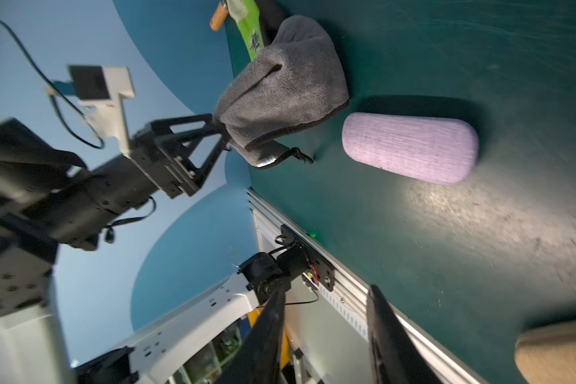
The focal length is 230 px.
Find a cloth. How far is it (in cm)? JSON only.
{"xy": [289, 91], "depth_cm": 25.8}
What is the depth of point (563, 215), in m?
0.186
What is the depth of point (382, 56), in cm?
26.2
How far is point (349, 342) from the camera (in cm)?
51.2
